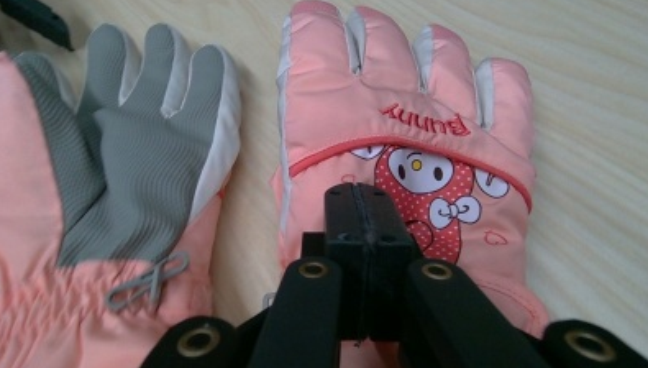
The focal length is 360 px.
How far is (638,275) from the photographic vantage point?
13.3 centimetres

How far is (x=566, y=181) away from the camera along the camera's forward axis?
0.152m

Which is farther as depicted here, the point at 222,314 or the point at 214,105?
the point at 214,105

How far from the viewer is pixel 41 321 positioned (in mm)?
112

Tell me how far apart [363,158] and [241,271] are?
0.079 m

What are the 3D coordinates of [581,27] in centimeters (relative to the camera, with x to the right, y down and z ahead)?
(13.4, -8.2, 18.7)

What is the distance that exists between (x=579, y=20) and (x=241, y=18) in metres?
0.192

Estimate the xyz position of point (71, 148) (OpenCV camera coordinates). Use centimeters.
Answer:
(-10.2, -1.4, 14.2)

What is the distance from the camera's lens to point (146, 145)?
0.486 feet

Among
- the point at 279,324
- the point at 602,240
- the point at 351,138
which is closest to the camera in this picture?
the point at 279,324

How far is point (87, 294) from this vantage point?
4.56 inches

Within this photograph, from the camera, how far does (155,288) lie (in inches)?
4.73

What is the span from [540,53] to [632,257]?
0.347ft

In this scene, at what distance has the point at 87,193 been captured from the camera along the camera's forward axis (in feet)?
0.448

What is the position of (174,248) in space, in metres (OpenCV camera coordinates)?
(-0.056, 0.024, 0.132)

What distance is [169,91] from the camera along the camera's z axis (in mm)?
173

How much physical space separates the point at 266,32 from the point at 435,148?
0.507 ft

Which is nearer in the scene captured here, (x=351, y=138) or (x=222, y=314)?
(x=351, y=138)

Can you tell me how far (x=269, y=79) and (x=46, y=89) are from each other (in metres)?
0.103

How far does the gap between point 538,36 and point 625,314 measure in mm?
137

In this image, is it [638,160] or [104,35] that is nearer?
[638,160]

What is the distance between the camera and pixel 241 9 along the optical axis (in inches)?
9.12

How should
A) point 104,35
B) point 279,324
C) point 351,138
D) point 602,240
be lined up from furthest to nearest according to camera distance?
point 104,35 > point 602,240 > point 351,138 > point 279,324
